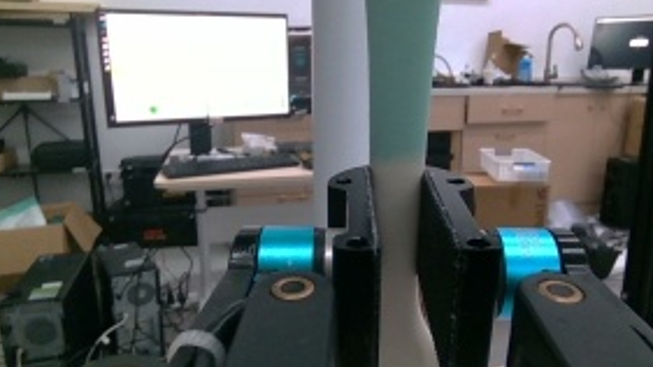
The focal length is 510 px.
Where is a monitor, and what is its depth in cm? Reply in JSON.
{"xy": [194, 66], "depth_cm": 167.1}
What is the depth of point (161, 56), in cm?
162.1
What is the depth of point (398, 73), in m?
0.09
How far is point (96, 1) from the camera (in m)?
2.68
